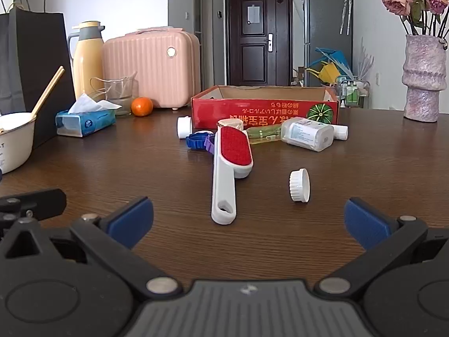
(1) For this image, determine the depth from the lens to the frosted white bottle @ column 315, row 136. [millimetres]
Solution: 513 millimetres
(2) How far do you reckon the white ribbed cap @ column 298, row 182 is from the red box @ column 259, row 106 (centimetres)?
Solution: 32.2 centimetres
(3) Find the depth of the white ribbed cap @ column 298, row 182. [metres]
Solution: 0.341 metres
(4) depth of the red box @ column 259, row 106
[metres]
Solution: 0.640 metres
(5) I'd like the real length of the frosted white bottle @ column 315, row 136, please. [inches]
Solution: 4.0 inches
